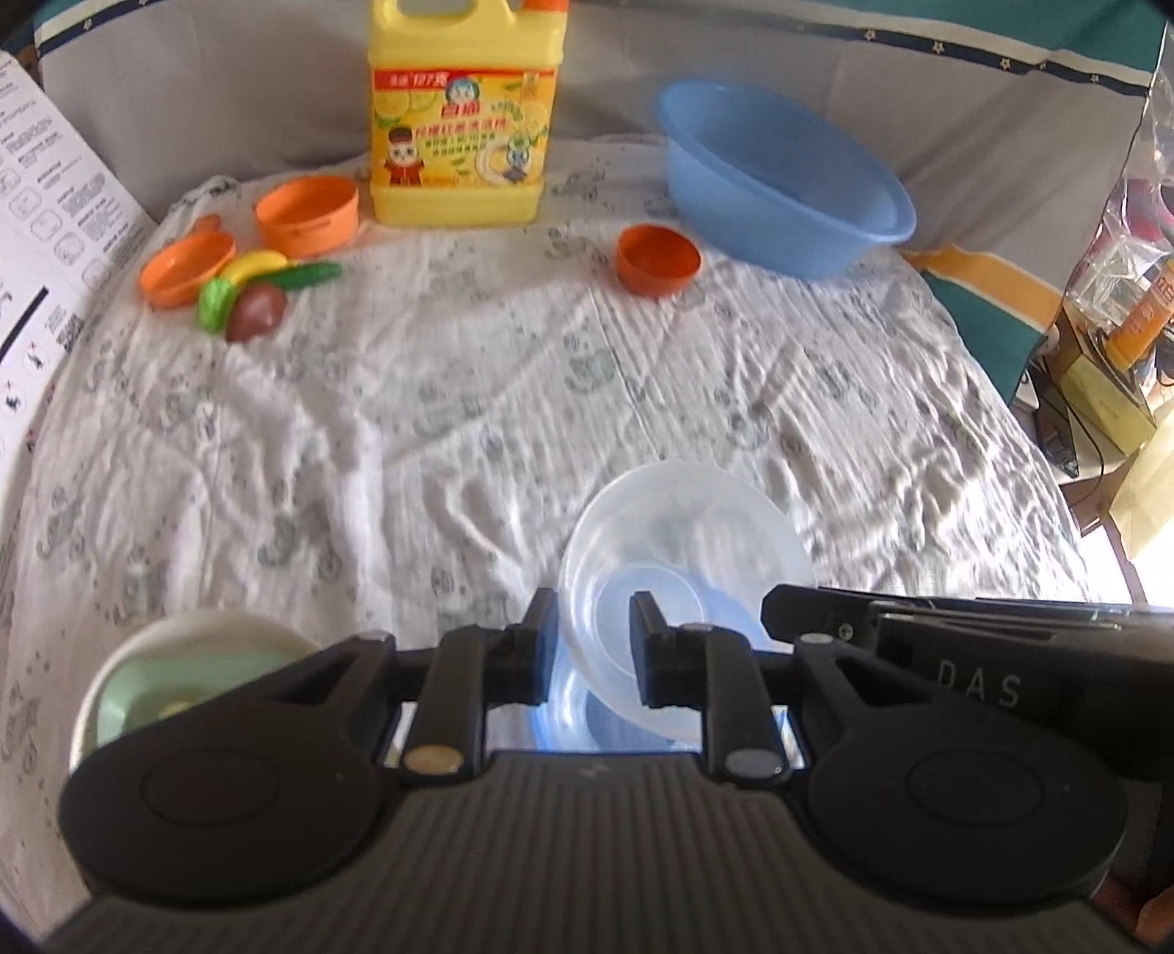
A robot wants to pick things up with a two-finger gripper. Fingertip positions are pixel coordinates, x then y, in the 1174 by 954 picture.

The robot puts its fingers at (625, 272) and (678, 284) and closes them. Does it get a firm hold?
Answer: No

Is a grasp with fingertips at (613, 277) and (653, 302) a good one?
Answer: No

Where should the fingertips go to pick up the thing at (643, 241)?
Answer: [[605, 254], [704, 292]]

